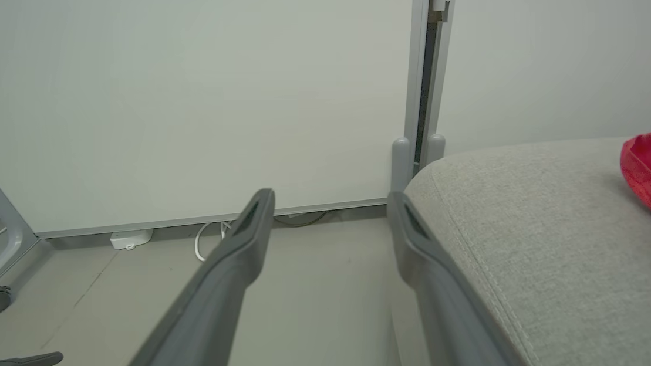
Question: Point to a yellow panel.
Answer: I can't spot any yellow panel.

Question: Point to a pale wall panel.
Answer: (195,92)

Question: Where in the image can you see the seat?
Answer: (547,239)

